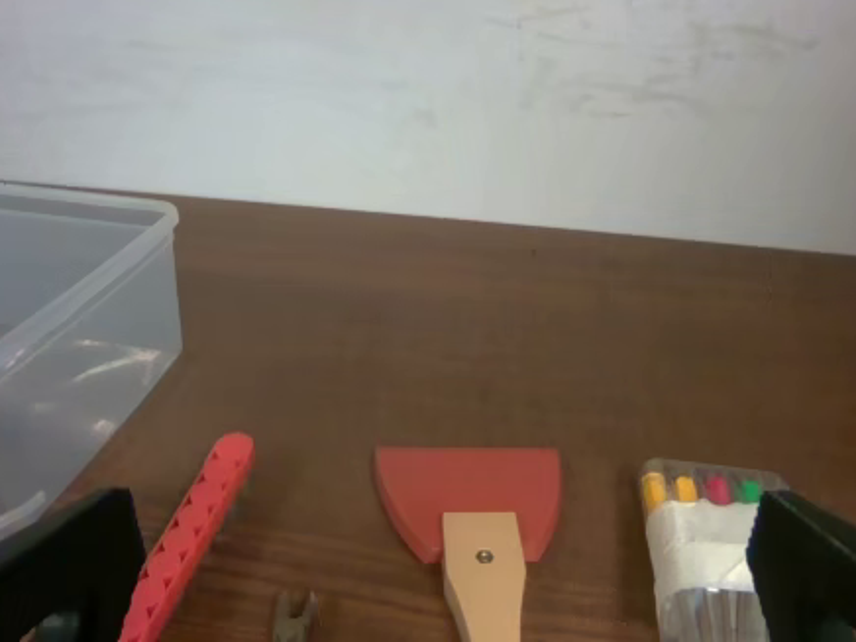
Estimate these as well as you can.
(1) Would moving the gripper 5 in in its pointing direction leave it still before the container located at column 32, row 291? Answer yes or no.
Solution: Yes.
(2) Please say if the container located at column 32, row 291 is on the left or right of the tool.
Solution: left
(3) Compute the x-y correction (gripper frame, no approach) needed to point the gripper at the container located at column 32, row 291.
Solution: Left by 10.0 in, down by 3.7 in.
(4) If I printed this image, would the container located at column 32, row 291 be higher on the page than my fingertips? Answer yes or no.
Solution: Yes.
